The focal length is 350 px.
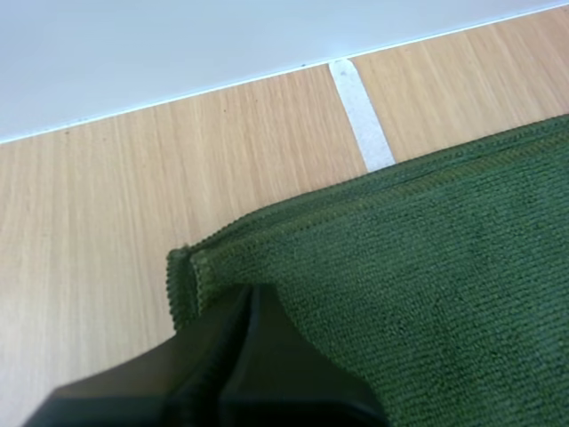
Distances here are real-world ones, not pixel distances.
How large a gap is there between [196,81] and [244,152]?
3.9 centimetres

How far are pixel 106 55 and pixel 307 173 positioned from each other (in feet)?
0.293

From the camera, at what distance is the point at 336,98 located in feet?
0.496

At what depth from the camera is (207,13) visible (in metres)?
0.124

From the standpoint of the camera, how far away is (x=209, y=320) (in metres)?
0.090

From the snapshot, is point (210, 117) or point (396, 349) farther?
point (210, 117)

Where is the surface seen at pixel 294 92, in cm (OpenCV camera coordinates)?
(0.2, -5.3, 15.3)

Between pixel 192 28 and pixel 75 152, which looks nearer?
pixel 192 28

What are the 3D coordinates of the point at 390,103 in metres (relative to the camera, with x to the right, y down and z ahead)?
(0.044, -0.047, 0.149)

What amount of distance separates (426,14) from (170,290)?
0.154 meters

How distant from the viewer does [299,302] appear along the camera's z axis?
12.9 cm

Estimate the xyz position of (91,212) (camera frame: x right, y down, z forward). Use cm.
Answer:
(-8.2, 0.0, 14.2)

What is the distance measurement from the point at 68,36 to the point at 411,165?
137 mm

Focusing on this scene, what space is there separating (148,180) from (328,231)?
78 millimetres

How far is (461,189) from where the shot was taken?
0.140 m

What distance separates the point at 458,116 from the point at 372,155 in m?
0.041

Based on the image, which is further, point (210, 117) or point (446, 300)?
point (210, 117)

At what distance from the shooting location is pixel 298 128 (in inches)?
5.82

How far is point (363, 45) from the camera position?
154mm

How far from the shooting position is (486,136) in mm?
142

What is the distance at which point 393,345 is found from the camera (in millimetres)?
124
